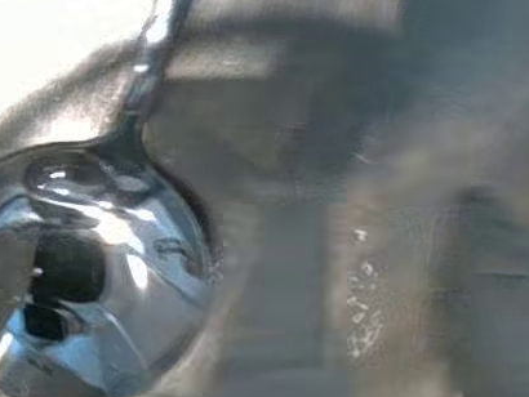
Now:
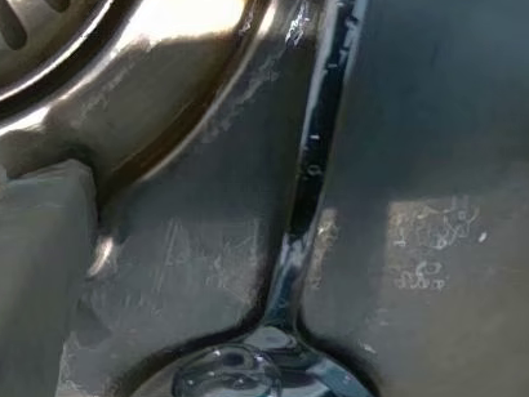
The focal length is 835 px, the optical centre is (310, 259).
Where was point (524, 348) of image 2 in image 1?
[337, 214]
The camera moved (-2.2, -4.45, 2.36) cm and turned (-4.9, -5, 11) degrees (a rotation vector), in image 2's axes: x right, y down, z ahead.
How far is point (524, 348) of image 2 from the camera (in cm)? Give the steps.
In image 1: (337, 214)
Lens distortion: small
Corrected for the turn = (337, 214) rotated by (4.9, 5, -11) degrees = (394, 130)
Parallax in y = 130 - 348 = -218 px
Pixels from centre = 130 - 259 = -129 px
Depth = (focal length · move down - pixels from centre · move ahead) / parallax = (835 · (-4.45) - (-129) · 2.36) / (-218) = (-3715.75 - (-304.44)) / (-218) = -3411.31 / (-218) = 15.6 cm
